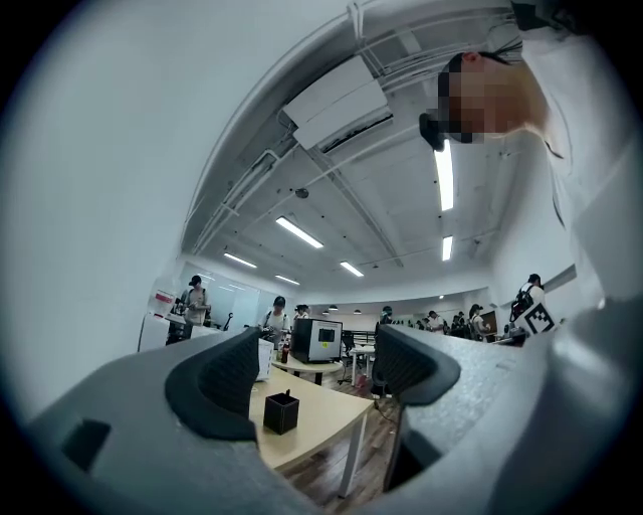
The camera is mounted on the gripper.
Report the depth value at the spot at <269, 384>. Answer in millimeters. 725
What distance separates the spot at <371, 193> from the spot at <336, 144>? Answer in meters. 1.555
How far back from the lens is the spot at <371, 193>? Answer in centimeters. 281.9
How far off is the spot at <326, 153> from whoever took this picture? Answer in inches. 62.3
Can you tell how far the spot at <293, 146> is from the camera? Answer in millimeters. 1511
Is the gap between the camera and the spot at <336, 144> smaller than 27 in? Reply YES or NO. NO
